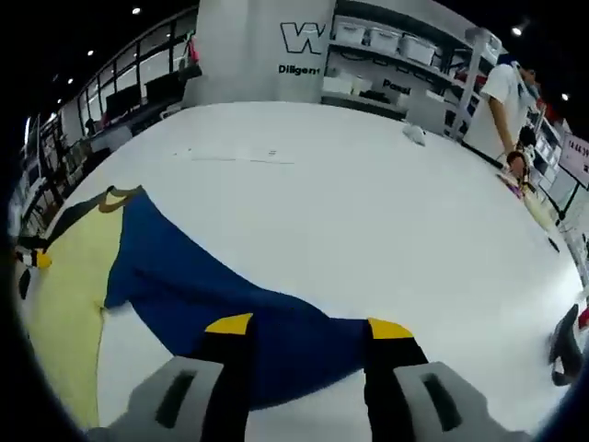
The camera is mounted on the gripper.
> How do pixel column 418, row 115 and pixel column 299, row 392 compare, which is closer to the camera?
Pixel column 299, row 392.
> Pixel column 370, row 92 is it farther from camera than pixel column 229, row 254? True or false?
True.
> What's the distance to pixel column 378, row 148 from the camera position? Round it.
Approximately 0.41 meters.
